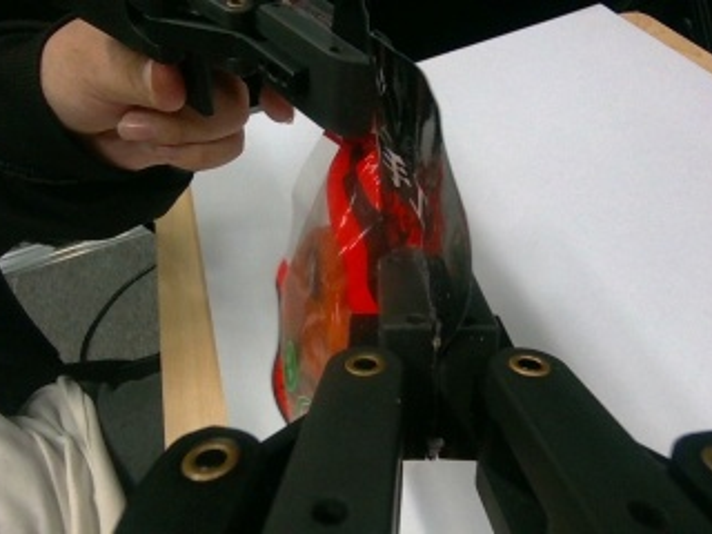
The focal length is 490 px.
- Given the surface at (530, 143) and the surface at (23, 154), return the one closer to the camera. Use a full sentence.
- In the depth comparison of the surface at (530, 143) and the surface at (23, 154), the closer one is the surface at (23, 154).
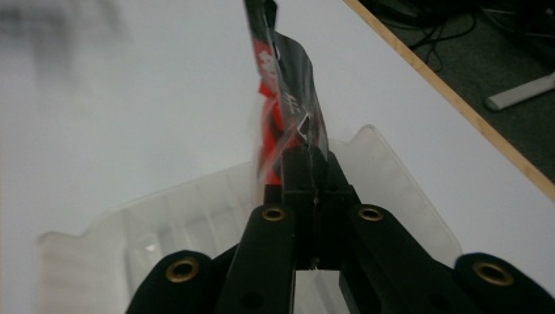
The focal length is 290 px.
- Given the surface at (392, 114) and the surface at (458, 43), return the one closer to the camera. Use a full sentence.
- In the depth comparison of the surface at (392, 114) and the surface at (458, 43), the closer one is the surface at (392, 114).
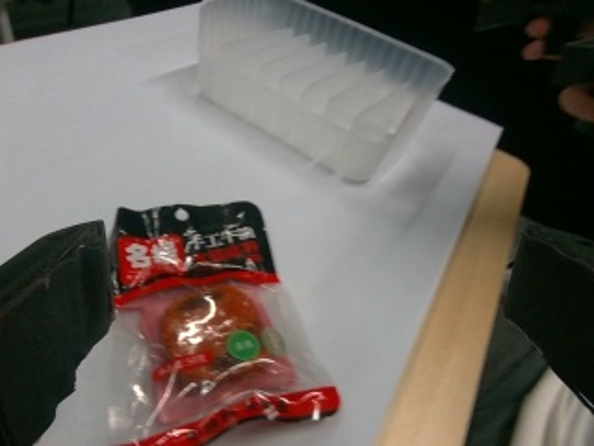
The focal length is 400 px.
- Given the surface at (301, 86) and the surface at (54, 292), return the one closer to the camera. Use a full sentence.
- In the depth comparison of the surface at (301, 86) and the surface at (54, 292), the closer one is the surface at (54, 292).
